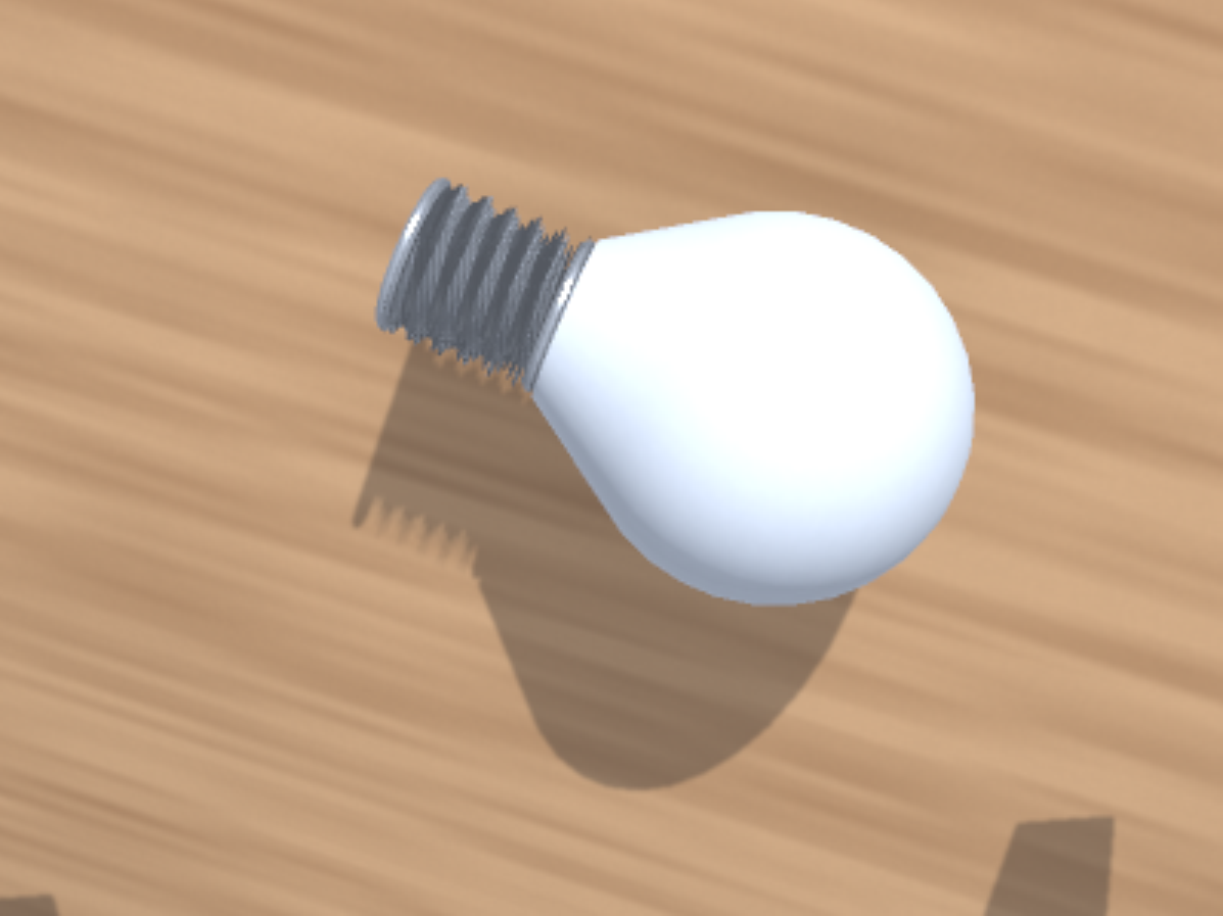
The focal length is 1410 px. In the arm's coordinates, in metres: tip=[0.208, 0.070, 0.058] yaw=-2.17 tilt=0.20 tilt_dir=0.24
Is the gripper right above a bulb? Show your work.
Bulb: pixel (712, 381)
Spot straight below the gripper: (693, 470)
Offset right in the picture: about 0.004 m
Offset up in the picture: about 0.022 m
Picture right, in the arm's axes = (cos(yaw), sin(yaw)) = (cos(-2.17), sin(-2.17)) = (-0.564, -0.826)
Picture up, in the arm's axes = (-sin(yaw), cos(yaw)) = (0.826, -0.564)
Move = offset right * picture right + offset up * picture up = 0.004 * (-0.564, -0.826) + 0.022 * (0.826, -0.564) = (0.016, -0.016) m
New position = tip + move = (0.208, 0.070) + (0.016, -0.016) = (0.224, 0.054) m
Length of the move = sqrt(0.016^2 + (-0.016)^2) = 0.023 m
Lined up (within 0.02 m)? 0.023 >= 0.02, so no
